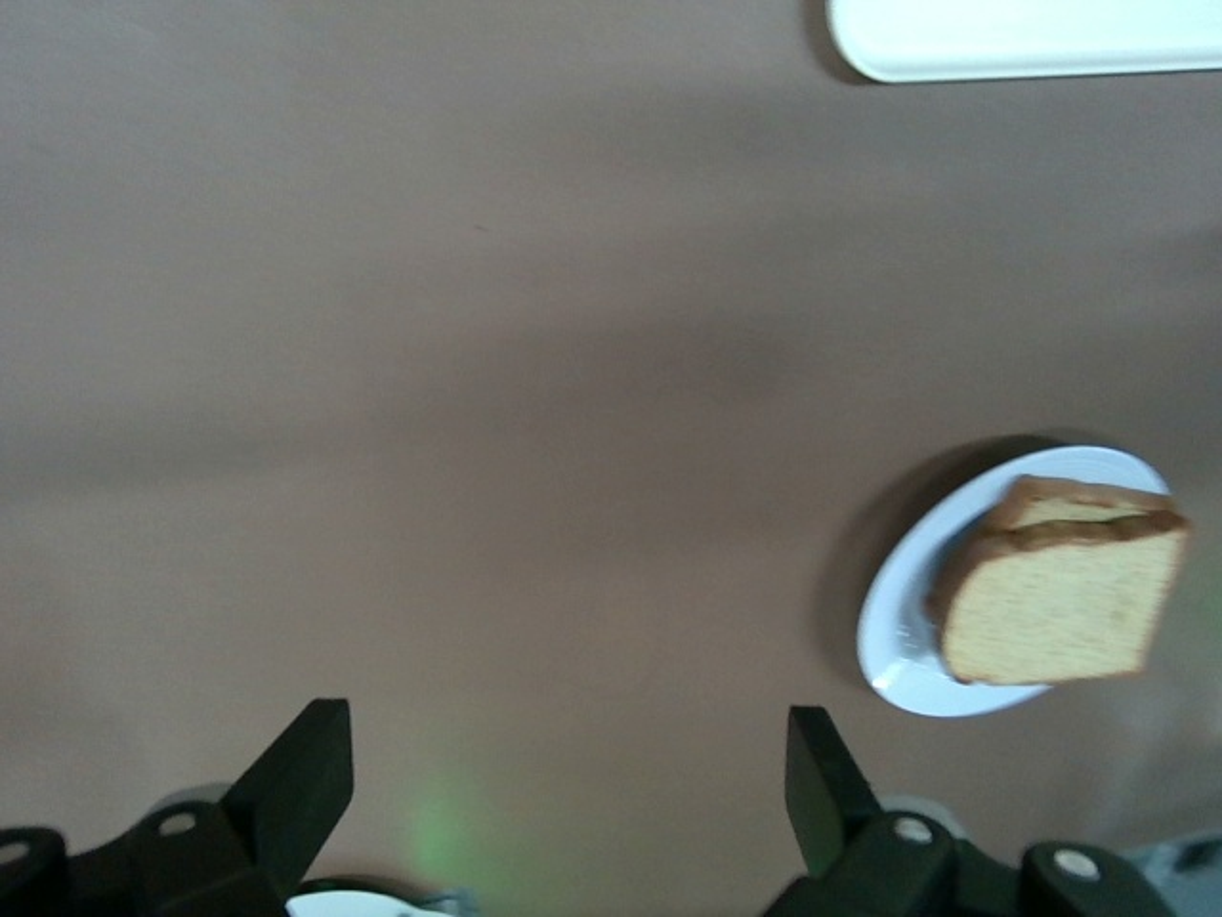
<question>Is the breadth of the bread at (1058, 600) smaller than 33 centimeters? Yes or no?</question>
<answer>Yes.</answer>
<question>The round white plate at (898, 640) or the slice at (1033, 501), which one's closer?</question>
<answer>In the comparison between the slice at (1033, 501) and the round white plate at (898, 640), the closer to the camera is the slice.</answer>
